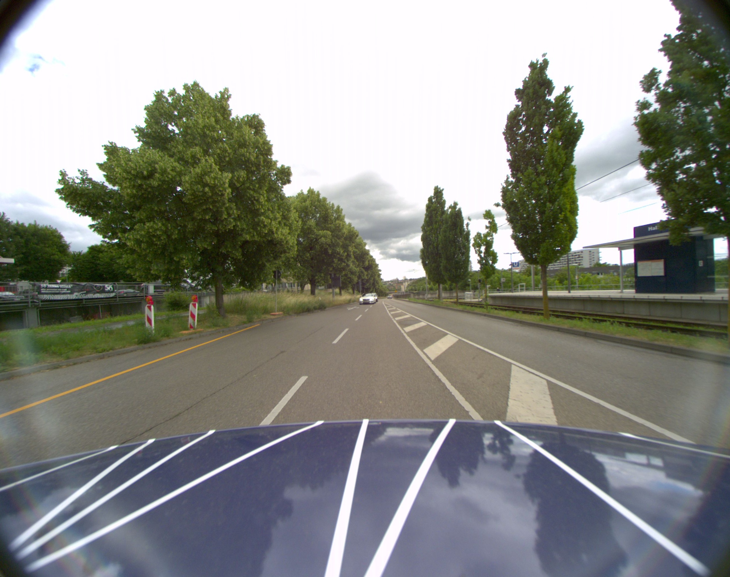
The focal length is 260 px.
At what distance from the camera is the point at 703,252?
11.8 m

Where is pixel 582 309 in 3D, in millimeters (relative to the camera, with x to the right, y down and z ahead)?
(13673, 1162, 16250)

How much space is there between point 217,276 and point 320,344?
25.5ft

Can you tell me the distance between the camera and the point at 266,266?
1581 cm

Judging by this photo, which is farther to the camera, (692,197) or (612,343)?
(612,343)

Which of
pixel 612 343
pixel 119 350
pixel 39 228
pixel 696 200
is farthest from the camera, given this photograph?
pixel 39 228

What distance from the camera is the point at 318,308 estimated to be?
809 inches

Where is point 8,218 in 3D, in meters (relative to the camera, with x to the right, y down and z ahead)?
(-57.92, -11.75, 41.51)

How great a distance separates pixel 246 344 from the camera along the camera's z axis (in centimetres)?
861

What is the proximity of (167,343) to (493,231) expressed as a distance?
56.3 ft

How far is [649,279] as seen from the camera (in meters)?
13.7

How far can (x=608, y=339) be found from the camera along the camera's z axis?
23.1 ft

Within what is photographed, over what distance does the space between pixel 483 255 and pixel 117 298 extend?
25.0m

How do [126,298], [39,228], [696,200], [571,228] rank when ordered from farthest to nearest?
[39,228]
[126,298]
[571,228]
[696,200]

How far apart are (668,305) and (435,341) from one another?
11.6 m

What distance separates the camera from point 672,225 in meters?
5.80

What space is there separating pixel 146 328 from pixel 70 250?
59.3 meters

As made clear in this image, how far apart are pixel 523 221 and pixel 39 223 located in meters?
71.8

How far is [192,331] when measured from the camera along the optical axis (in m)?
9.97

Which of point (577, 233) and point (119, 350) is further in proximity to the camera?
point (577, 233)

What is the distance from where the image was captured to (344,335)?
973 centimetres

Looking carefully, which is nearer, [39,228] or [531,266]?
[531,266]

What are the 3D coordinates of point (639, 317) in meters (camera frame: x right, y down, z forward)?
(13.74, 1.29, 12.90)
